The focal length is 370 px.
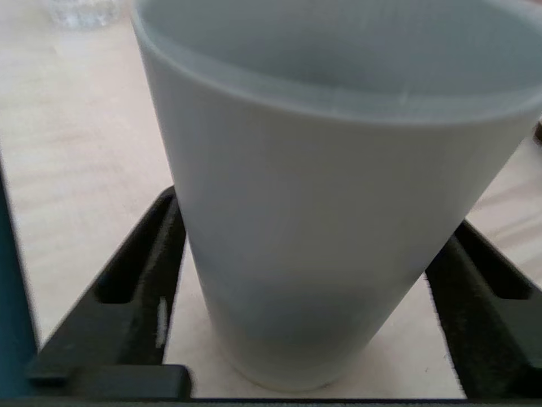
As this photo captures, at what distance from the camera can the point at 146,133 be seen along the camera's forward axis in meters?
0.225

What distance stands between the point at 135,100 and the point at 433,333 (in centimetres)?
22.8

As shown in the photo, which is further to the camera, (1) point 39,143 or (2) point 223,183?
(1) point 39,143

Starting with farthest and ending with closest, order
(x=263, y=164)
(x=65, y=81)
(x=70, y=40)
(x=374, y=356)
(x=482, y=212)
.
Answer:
(x=70, y=40), (x=65, y=81), (x=482, y=212), (x=374, y=356), (x=263, y=164)

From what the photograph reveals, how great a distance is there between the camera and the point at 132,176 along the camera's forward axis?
194mm

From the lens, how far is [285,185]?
0.178ft

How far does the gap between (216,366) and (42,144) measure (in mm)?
169

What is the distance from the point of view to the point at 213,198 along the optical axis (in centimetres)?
6.5

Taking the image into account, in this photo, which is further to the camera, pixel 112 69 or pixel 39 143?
pixel 112 69

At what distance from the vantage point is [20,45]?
0.310 meters

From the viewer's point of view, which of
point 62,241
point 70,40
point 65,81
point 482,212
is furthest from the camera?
point 70,40

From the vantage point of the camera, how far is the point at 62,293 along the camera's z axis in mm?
141

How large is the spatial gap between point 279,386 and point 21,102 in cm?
24.7

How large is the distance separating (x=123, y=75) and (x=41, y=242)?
168 millimetres

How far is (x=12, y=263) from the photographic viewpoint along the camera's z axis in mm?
491

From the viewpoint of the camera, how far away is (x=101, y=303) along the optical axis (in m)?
0.077

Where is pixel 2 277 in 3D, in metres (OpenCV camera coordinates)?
(-0.351, 0.097, 0.471)

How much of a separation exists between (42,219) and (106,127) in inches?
3.15

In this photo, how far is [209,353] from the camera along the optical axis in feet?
0.419

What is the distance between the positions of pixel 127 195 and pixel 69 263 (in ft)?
0.147

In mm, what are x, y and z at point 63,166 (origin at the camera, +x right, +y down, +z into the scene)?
(-112, -20, 197)

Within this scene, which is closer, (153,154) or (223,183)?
(223,183)

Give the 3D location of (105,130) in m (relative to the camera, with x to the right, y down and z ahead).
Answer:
(-0.102, -0.045, 0.225)
